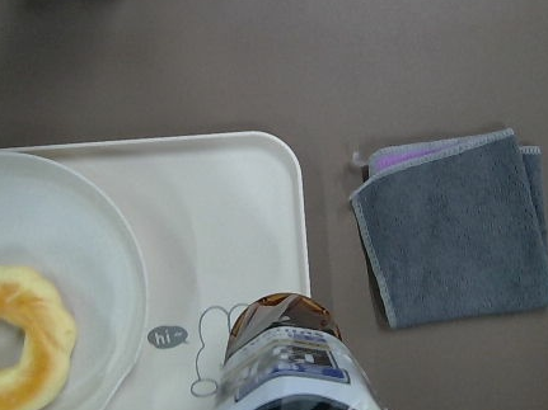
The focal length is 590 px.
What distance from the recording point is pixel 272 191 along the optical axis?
426 mm

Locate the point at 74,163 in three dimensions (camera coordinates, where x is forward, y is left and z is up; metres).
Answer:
(0.422, 0.144, 0.030)

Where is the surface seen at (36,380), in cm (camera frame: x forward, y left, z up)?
(38.5, 15.7, -11.6)

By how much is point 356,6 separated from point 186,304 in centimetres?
25.1

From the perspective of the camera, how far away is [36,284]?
1.281 feet

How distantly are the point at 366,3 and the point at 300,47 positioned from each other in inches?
2.33

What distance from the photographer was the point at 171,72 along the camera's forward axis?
16.87 inches

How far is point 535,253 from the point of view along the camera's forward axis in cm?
41.9

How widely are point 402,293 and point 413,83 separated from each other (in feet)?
0.505

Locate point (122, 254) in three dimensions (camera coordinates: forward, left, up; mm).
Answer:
(414, 107, -35)

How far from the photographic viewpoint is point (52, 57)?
0.426 metres

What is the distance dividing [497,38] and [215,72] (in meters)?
0.210

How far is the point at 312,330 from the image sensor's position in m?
0.277

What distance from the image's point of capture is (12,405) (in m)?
0.385

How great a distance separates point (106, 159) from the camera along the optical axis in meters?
0.423

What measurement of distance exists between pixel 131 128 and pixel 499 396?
328 mm

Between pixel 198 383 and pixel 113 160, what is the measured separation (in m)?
0.172

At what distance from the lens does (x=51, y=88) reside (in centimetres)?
42.5
